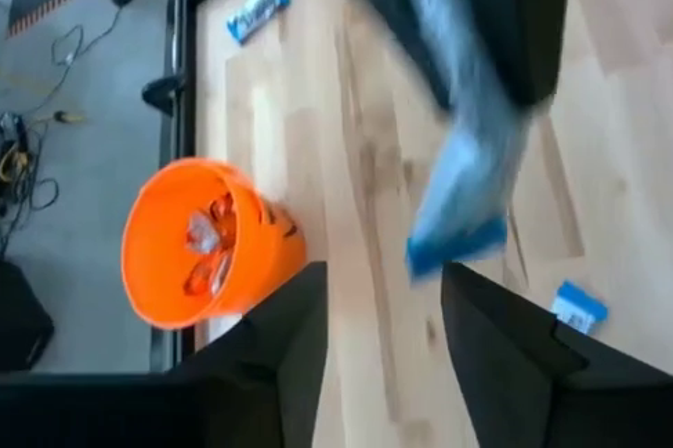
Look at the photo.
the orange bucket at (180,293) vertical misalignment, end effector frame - down: 170 mm
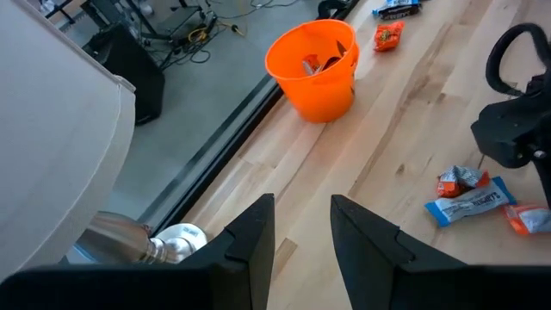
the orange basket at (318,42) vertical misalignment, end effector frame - up: 79 mm
